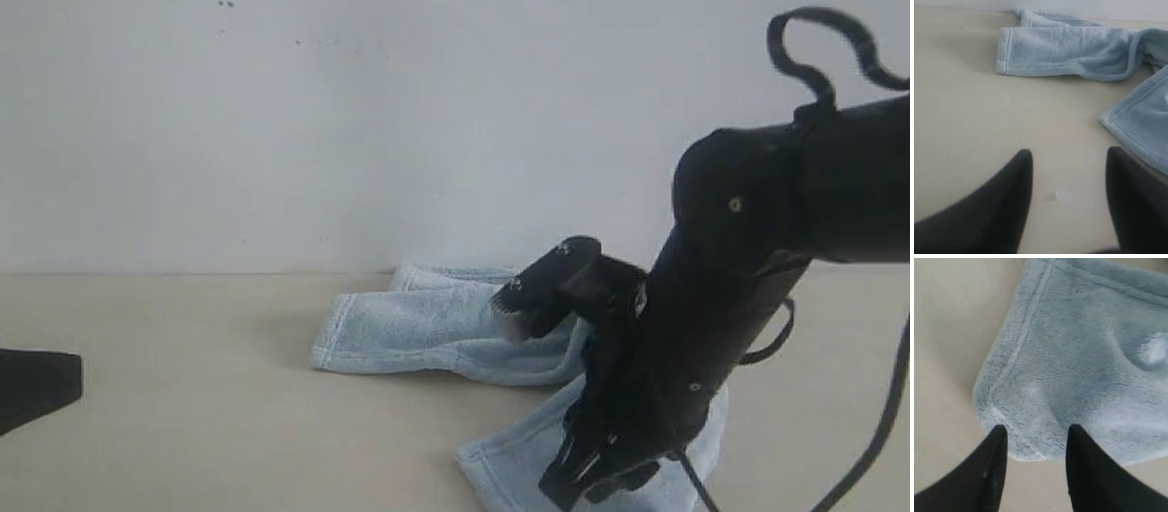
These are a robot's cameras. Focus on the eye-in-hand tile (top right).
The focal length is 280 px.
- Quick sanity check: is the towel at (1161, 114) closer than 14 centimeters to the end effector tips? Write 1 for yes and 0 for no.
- 0
